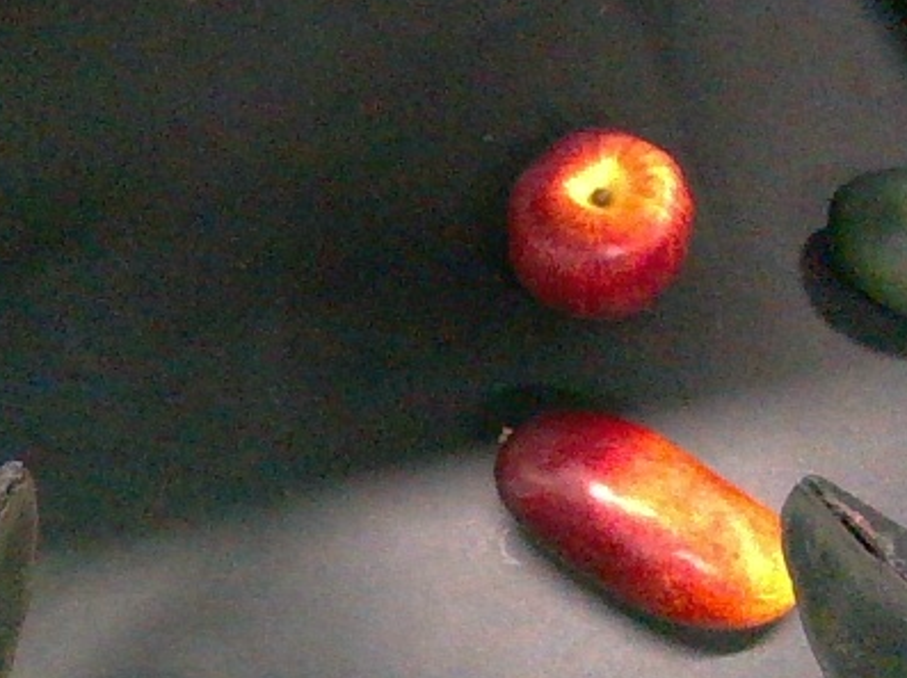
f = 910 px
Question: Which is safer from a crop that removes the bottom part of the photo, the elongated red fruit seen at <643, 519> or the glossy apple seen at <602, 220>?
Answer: the glossy apple

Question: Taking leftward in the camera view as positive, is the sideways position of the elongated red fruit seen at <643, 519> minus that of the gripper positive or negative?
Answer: negative

